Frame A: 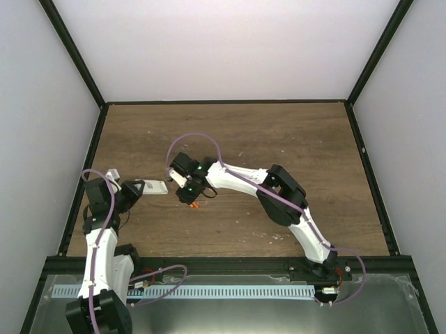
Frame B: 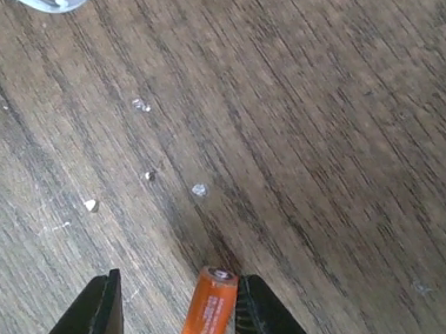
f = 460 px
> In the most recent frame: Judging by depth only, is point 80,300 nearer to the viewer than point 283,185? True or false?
true
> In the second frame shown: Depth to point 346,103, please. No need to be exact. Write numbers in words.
four inches
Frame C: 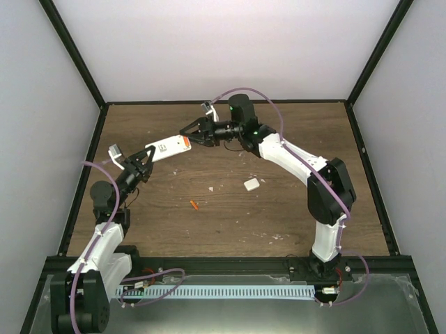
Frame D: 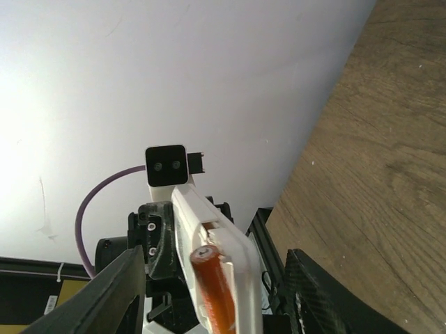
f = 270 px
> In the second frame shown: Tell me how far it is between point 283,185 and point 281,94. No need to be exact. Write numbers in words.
one inch
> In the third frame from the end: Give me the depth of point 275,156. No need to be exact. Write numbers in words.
five inches
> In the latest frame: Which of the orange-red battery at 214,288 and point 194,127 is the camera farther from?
point 194,127
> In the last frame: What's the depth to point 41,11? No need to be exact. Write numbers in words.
eighteen inches
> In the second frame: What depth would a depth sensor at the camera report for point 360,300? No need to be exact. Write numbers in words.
five inches
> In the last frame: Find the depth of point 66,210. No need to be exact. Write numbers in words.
twenty-five inches
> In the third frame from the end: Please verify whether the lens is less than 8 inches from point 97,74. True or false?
true
